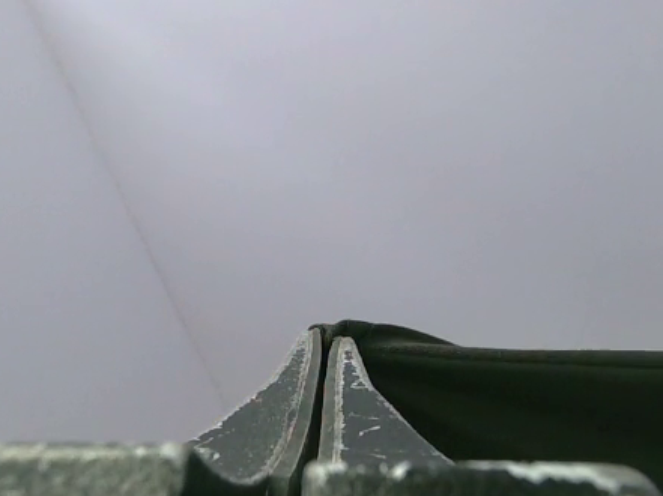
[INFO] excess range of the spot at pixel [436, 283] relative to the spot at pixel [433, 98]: 87 mm
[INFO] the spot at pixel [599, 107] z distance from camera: 551 mm
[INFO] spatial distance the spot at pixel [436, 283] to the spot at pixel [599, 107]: 246 mm
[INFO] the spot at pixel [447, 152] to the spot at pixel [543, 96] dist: 105 mm
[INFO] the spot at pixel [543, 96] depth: 559 mm
